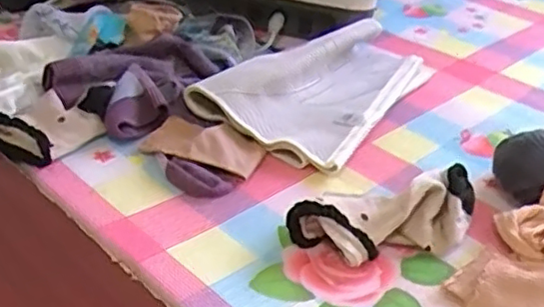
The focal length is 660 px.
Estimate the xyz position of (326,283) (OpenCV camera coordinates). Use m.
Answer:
(0.040, 0.094, 0.484)

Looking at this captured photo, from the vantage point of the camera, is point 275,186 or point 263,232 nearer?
point 263,232

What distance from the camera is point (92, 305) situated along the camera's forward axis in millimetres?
468

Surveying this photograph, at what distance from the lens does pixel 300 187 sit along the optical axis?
58.1 centimetres

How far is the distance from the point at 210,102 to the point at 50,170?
0.168 meters

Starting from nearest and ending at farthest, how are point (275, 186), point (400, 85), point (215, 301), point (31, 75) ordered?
point (215, 301) → point (275, 186) → point (31, 75) → point (400, 85)

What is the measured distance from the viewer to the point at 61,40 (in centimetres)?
65.5

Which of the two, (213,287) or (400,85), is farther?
(400,85)

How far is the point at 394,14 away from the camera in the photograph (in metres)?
0.924

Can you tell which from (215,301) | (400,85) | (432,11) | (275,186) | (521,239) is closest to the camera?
(215,301)

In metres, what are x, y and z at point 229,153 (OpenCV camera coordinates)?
(-0.038, 0.000, 0.579)

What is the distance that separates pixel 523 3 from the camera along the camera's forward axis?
3.375 feet

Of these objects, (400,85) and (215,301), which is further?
(400,85)

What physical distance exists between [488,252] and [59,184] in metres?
0.342

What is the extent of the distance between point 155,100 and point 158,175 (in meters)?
0.086

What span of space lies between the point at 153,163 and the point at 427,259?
9.41 inches

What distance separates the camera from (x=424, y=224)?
515 millimetres

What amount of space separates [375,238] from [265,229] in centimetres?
8.6

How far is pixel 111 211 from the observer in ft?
1.708

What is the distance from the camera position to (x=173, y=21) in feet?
2.322

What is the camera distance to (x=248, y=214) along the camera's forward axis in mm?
536

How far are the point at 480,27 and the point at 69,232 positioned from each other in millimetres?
657

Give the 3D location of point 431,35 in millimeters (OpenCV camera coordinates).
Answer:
(208, -153, 879)
